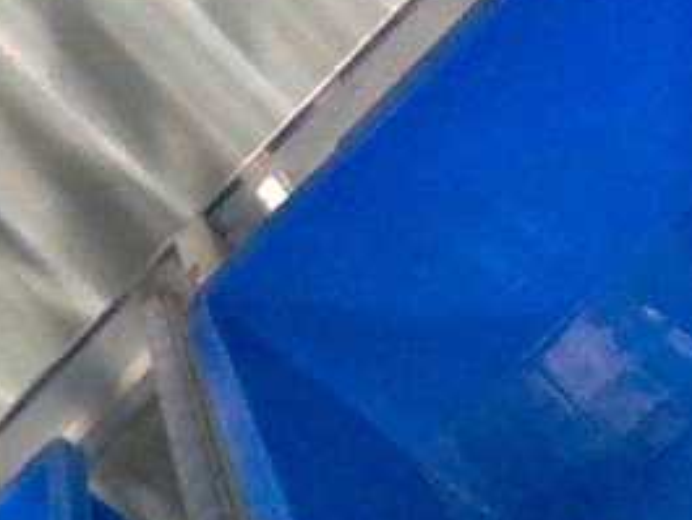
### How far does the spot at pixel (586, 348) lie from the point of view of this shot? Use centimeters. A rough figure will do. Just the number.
62

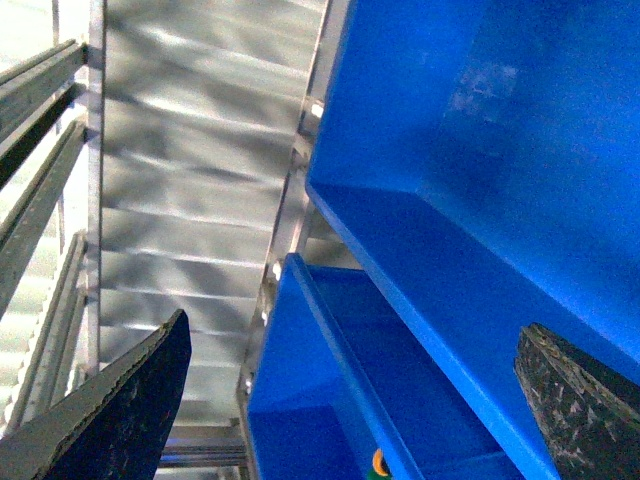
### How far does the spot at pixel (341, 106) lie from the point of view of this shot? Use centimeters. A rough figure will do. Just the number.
53

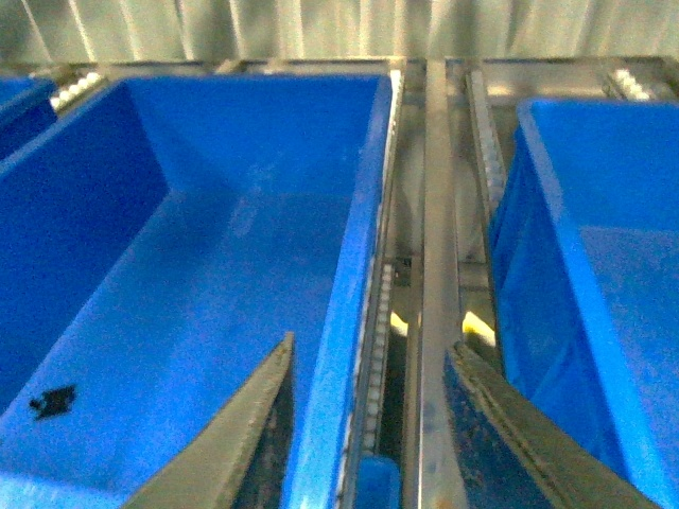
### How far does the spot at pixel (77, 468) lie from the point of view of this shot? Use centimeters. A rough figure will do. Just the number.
36

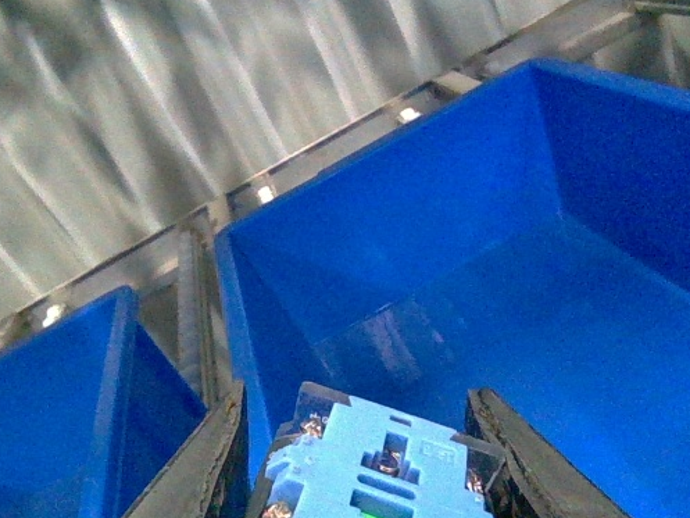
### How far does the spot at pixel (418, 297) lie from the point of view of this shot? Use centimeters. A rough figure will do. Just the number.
65

